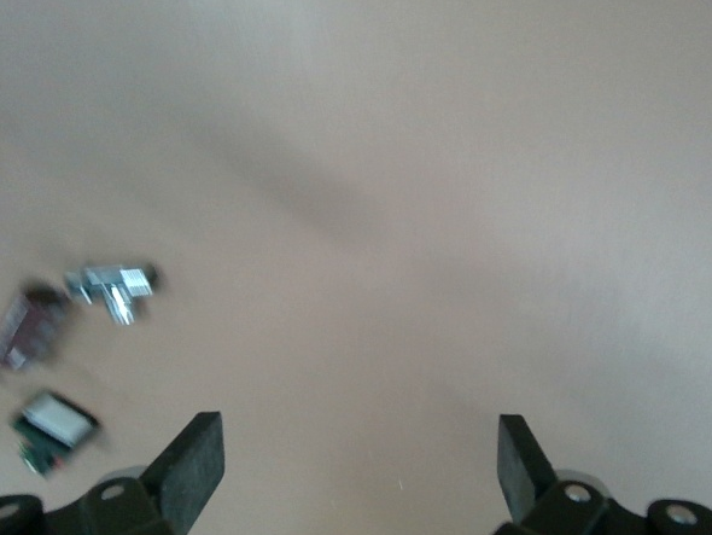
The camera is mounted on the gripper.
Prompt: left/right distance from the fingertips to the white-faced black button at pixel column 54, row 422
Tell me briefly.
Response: Approximately 247mm to the left.

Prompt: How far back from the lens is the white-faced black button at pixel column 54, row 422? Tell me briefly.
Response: Estimated at 356mm.

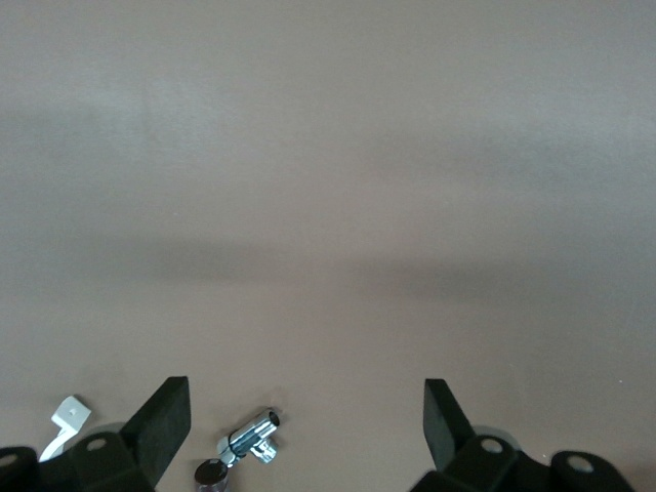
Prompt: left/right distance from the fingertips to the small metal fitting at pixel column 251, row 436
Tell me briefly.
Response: Approximately 60mm to the left.

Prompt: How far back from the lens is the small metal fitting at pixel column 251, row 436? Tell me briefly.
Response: Estimated at 345mm.

